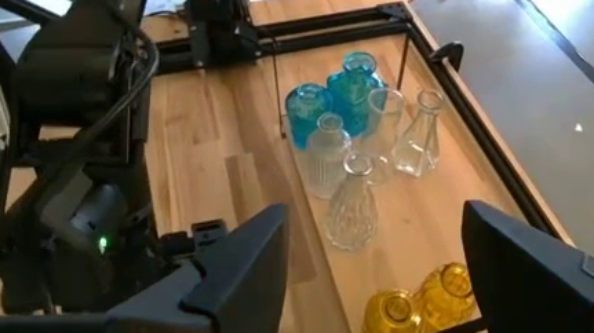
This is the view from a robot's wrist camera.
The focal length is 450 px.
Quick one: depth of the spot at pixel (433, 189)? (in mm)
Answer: 625 millimetres
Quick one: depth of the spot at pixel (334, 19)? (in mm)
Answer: 904 millimetres
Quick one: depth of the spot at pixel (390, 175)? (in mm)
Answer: 636 millimetres
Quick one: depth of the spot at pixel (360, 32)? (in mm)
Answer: 880 millimetres
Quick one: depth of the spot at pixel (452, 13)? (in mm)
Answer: 2326 millimetres
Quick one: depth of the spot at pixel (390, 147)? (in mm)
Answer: 626 millimetres
